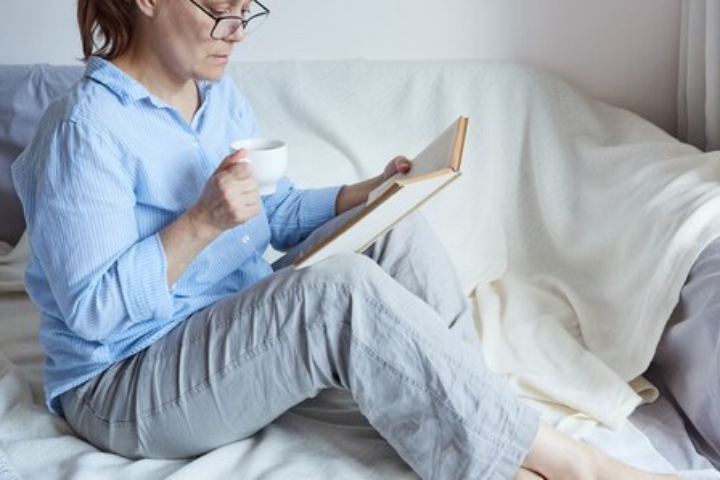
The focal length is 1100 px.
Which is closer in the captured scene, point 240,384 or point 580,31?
point 240,384

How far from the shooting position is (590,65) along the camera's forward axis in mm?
2431

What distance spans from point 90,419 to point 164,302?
0.67 feet

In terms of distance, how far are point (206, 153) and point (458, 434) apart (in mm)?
525

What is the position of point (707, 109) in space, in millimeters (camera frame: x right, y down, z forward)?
(701, -263, 2241)

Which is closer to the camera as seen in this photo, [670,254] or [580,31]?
[670,254]

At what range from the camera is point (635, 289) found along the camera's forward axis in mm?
1816

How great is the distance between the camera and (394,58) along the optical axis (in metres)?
2.37

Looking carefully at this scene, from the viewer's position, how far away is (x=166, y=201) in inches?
56.0

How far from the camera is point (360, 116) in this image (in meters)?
2.25

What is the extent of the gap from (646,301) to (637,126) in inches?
24.0

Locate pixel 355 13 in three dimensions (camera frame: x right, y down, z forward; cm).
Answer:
(-1, -48, 232)

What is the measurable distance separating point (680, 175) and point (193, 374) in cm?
102

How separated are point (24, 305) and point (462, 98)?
959mm

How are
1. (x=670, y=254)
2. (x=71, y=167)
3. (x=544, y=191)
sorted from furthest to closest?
(x=544, y=191) > (x=670, y=254) > (x=71, y=167)

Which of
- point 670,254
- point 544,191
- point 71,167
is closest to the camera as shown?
point 71,167

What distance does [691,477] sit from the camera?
4.92 ft

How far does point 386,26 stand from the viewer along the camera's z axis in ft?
7.68

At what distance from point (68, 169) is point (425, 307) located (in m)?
0.46

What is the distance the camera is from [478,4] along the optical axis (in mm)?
2347

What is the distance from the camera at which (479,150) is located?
224 centimetres

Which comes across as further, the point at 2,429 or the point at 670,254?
the point at 670,254

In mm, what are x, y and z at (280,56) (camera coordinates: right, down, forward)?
(-170, -391, 2336)
